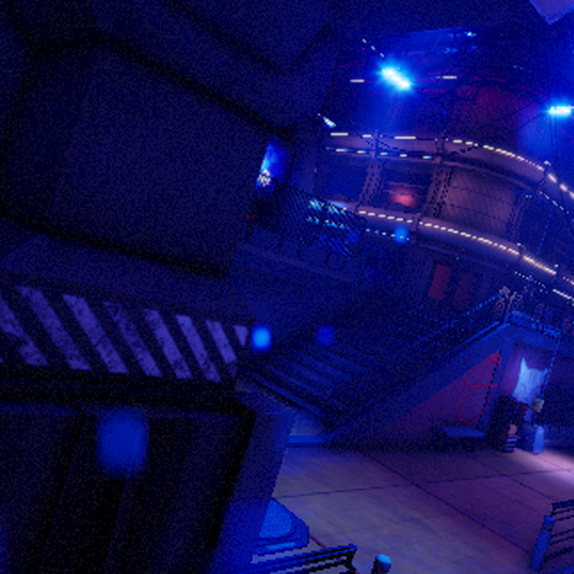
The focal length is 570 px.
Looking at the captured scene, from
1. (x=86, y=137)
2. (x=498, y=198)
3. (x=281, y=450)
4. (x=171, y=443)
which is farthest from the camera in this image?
(x=498, y=198)

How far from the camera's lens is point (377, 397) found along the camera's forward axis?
665 inches

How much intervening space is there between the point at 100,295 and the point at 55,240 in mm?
657

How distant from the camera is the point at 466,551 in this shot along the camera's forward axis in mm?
11033

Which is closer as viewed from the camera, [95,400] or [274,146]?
[95,400]

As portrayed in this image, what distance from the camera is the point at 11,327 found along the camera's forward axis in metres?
5.36

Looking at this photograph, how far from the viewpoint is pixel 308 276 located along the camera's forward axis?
72.6 feet

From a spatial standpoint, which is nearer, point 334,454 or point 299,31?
point 299,31

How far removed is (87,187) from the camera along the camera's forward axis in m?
5.72

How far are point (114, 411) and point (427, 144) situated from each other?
1115 inches

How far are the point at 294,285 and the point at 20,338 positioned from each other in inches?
657

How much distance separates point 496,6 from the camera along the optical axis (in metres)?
4.94

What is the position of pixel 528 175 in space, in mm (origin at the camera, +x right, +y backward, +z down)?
(12980, -29164, -5987)

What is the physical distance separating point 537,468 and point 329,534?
12.7 m

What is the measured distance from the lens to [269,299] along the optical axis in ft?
69.8

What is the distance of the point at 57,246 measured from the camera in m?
5.61

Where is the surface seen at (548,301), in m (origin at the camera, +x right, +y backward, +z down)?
(17.12, -35.59, 0.92)

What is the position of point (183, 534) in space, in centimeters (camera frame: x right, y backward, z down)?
(-111, -650, 274)

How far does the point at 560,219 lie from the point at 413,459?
23432mm

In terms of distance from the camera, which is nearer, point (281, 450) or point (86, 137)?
point (86, 137)

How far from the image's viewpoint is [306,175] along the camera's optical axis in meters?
28.5

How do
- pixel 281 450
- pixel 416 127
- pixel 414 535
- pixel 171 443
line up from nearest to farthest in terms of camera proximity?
pixel 171 443 < pixel 281 450 < pixel 414 535 < pixel 416 127

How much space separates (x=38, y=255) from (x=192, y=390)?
2.28 meters
